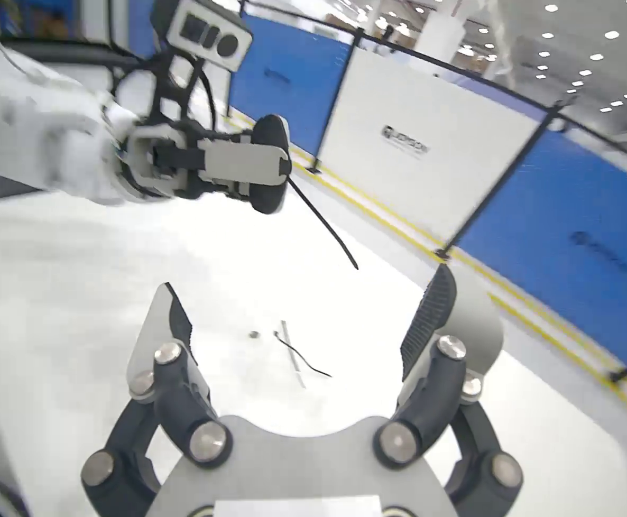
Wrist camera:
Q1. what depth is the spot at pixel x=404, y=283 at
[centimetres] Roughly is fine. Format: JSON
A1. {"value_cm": 51}

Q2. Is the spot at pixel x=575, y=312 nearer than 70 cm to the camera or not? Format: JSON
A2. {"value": false}

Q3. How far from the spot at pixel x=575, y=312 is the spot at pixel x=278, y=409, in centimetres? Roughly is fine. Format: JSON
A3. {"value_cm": 218}

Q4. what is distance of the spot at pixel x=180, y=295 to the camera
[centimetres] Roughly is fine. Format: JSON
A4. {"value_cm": 33}

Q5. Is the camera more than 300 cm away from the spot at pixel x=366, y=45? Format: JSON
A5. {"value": false}

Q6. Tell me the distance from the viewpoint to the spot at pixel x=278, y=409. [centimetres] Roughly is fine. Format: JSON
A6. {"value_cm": 28}

